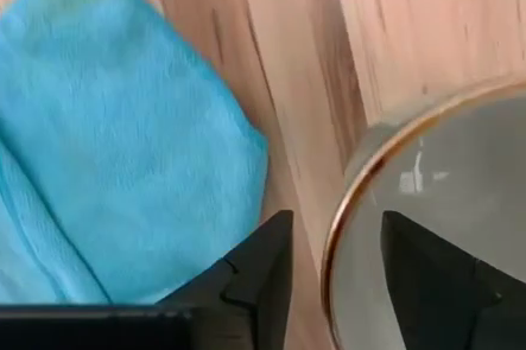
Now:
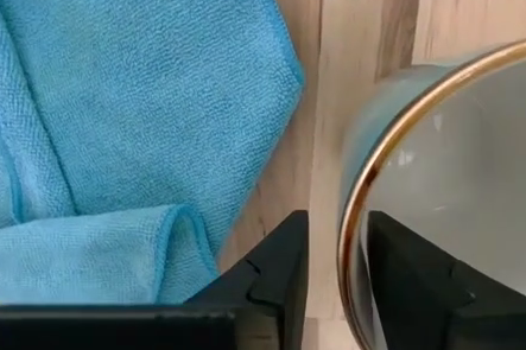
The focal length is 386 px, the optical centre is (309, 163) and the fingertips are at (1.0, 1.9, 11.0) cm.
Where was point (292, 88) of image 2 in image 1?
[257, 154]
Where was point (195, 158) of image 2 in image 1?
[197, 237]
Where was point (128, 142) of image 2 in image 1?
[140, 238]
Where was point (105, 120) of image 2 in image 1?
[116, 224]
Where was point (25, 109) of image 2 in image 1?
[50, 233]
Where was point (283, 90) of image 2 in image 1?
[250, 158]
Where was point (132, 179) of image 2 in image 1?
[151, 268]
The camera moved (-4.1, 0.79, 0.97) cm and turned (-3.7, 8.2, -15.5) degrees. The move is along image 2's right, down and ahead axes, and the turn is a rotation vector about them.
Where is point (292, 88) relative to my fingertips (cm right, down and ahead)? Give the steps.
In image 1: (257, 154)
Lens distortion: small
With the camera's turn undone = (257, 154) rotated by (3.7, -8.2, 15.5) degrees = (207, 107)
Disparity in x = 207 − 292 = -85 px
Pixels from centre = 207 − 309 = -102 px
Depth = (focal length × move right − pixels from centre × move ahead) / disparity = (386 × (-4.1) − (-102) × 0.97) / (-85) = (-1582.6 − (-98.94)) / (-85) = -1483.66 / (-85) = 17.5 cm
Right of the camera = (x − centre x) × depth / focal length = (292 − 309) × 17.5 / 386 = -0.8 cm
Down from the camera = (y − centre y) × depth / focal length = (88 − 163) × 17.5 / 386 = -3.4 cm
From the fingertips = (right, down, depth) − fingertips = (-0.8, -3.4, 17.5) − (1.0, 1.9, 11.0) = (-1.8, -5.3, 6.5) cm
Between the fingers? no
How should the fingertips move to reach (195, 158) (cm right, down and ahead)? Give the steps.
In image 1: (197, 237)
Lens distortion: small
With the camera's turn undone = (197, 237) rotated by (3.7, -8.2, 15.5) degrees = (122, 173)
Disparity in x = 122 − 195 = -73 px
Pixels from centre = 122 − 309 = -187 px
Depth = (focal length × move right − pixels from centre × move ahead) / disparity = (386 × (-4.1) − (-187) × 0.97) / (-73) = (-1582.6 − (-181.39)) / (-73) = -1401.21 / (-73) = 19.2 cm
Right of the camera = (x − centre x) × depth / focal length = (195 − 309) × 19.2 / 386 = -5.7 cm
Down from the camera = (y − centre y) × depth / focal length = (158 − 163) × 19.2 / 386 = -0.2 cm
From the fingertips = (right, down, depth) − fingertips = (-5.7, -0.2, 19.2) − (1.0, 1.9, 11.0) = (-6.7, -2.1, 8.2) cm
Between the fingers? no
